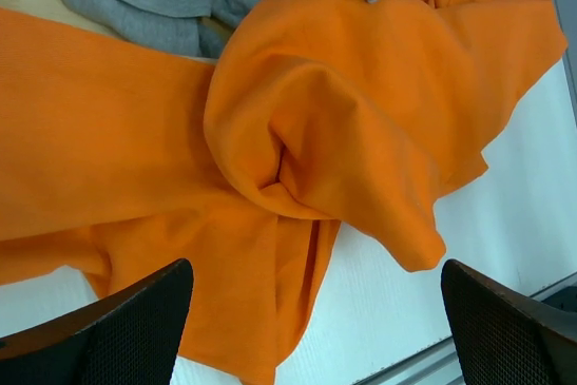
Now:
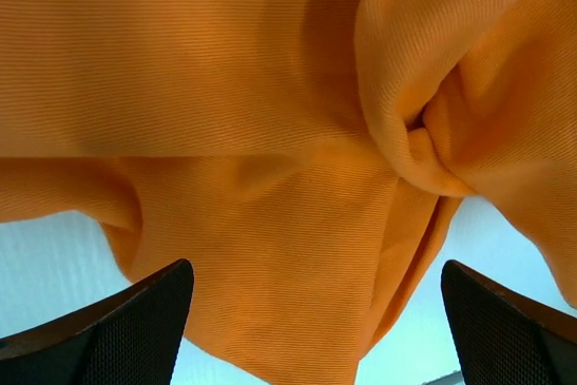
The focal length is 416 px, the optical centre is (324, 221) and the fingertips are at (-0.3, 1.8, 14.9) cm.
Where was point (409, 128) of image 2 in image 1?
[269, 183]
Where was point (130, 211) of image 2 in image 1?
[102, 262]
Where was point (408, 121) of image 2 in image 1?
[267, 179]
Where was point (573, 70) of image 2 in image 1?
[327, 128]
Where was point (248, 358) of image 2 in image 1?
[195, 351]
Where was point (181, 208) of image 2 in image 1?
[136, 256]
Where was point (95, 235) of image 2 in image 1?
[82, 285]
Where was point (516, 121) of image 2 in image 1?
[317, 163]
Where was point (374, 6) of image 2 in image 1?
[208, 120]
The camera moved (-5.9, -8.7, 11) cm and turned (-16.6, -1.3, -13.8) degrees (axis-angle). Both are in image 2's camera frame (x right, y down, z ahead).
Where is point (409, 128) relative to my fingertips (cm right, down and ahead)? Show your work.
Same point in image 1: (269, 183)
Lens distortion: small
With the camera's turn undone = (269, 183) rotated by (16.6, 1.3, 13.8) degrees = (301, 44)
Parallax in x = 301 − 409 = -108 px
Pixels from centre = 301 − 324 = -23 px
Depth = (focal length × move right − pixels from centre × move ahead) ÷ parallax = (416 × (-5.9) − (-23) × 11) ÷ (-108) = (-2454.4 − (-253)) ÷ (-108) = -2201.4 ÷ (-108) = 20.4 cm
Right of the camera = (x − centre x) × depth ÷ focal length = (409 − 324) × 20.4 ÷ 416 = 4.2 cm
Down from the camera = (y − centre y) × depth ÷ focal length = (128 − 221) × 20.4 ÷ 416 = -4.6 cm
From the fingertips = (right, down, depth) − fingertips = (4.2, -4.6, 20.4) − (-0.3, 1.8, 14.9) = (4.5, -6.4, 5.5) cm
Would the fingertips close on that exact spot? no
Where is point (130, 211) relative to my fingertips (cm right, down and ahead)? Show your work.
Same point in image 1: (102, 262)
Lens distortion: small
With the camera's turn undone = (102, 262) rotated by (16.6, 1.3, 13.8) degrees = (118, 87)
Parallax in y = 87 − 211 = -124 px
Pixels from centre = 87 − 221 = -134 px
Depth = (focal length × move down − pixels from centre × move ahead) ÷ parallax = (416 × (-8.7) − (-134) × 11) ÷ (-124) = (-3619.2 − (-1474)) ÷ (-124) = -2145.2 ÷ (-124) = 17.3 cm
Right of the camera = (x − centre x) × depth ÷ focal length = (130 − 324) × 17.3 ÷ 416 = -8.1 cm
Down from the camera = (y − centre y) × depth ÷ focal length = (211 − 221) × 17.3 ÷ 416 = -0.4 cm
From the fingertips = (right, down, depth) − fingertips = (-8.1, -0.4, 17.3) − (-0.3, 1.8, 14.9) = (-7.8, -2.2, 2.4) cm
Would the fingertips close on that exact spot? no
